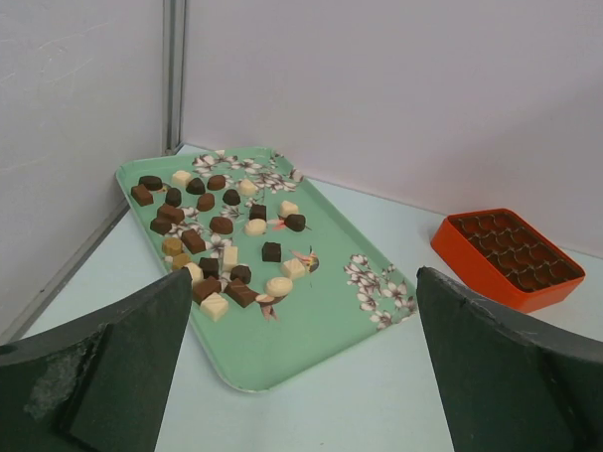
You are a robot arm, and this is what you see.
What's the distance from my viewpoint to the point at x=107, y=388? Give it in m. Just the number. 0.088
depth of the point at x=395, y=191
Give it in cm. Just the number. 77.4
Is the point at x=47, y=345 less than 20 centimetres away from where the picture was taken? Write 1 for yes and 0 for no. 1
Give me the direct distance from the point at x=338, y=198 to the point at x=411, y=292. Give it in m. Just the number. 0.242
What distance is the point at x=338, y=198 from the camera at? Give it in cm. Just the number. 72.6
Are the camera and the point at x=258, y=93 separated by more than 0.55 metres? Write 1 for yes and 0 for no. 1
